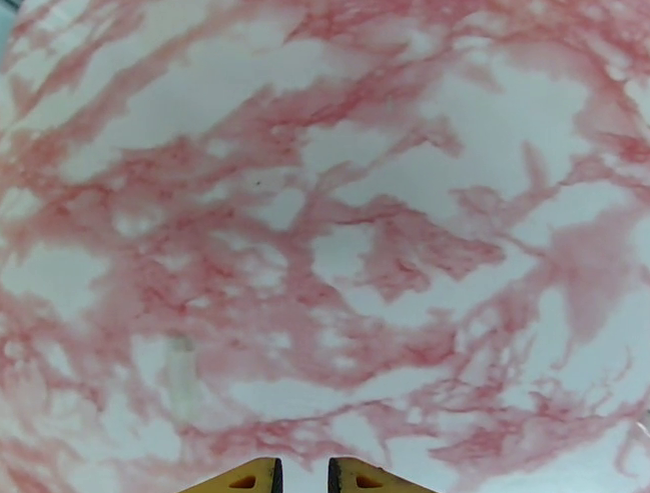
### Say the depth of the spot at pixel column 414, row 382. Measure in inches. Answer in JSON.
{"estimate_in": 7.3}

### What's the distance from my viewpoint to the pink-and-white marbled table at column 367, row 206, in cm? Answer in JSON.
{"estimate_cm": 19.6}

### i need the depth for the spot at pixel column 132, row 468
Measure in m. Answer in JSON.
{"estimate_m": 0.204}

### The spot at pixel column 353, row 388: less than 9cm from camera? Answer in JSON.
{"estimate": false}

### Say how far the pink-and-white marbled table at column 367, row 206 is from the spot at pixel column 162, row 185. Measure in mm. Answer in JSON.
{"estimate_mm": 109}

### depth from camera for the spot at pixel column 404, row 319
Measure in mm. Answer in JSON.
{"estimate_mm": 188}

